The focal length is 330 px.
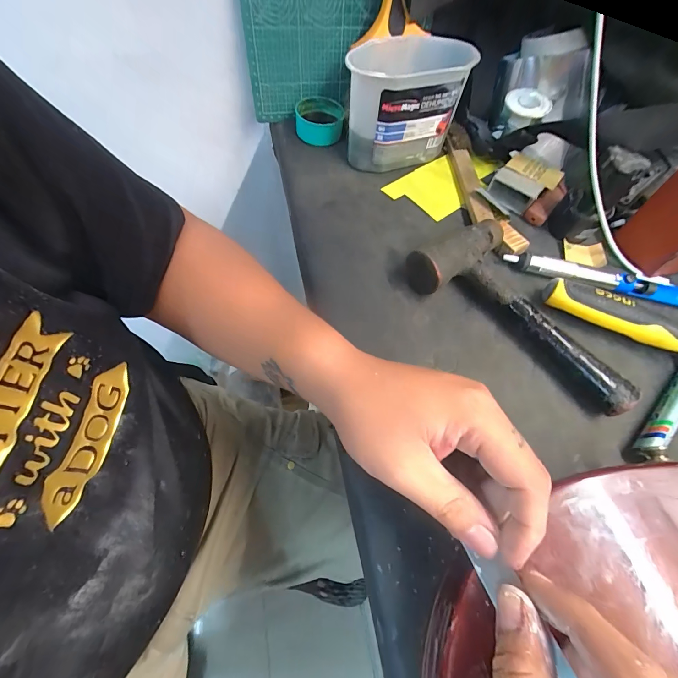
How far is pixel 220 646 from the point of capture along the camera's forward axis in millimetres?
729

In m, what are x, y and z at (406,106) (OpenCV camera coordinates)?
(0.068, -0.234, 0.328)

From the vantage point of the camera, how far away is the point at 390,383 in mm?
187

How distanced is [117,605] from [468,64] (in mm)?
541

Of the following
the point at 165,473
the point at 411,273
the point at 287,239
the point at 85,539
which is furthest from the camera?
the point at 287,239

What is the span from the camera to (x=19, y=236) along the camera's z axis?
16.1 centimetres

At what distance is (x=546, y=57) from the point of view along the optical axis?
14.66 inches

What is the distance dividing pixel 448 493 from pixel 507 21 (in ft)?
2.029

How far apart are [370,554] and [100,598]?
0.602 ft

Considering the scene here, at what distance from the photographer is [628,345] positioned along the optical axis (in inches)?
11.87

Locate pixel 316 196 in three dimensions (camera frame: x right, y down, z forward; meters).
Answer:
(-0.025, -0.161, 0.366)

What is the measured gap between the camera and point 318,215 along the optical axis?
1.169 feet

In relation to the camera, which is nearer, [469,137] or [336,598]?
[469,137]

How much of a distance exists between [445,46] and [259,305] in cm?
36.1

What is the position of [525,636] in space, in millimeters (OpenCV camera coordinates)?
(80, 127, 139)

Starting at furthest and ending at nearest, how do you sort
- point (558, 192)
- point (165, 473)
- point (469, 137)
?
point (469, 137), point (558, 192), point (165, 473)

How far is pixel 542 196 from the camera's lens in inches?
14.44

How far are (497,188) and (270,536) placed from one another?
19.14 inches

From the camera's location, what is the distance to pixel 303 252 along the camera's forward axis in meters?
0.354

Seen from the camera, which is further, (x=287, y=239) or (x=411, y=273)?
(x=287, y=239)

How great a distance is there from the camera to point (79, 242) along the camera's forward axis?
0.195 meters

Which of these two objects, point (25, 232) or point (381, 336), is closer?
point (25, 232)

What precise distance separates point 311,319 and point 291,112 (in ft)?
1.050
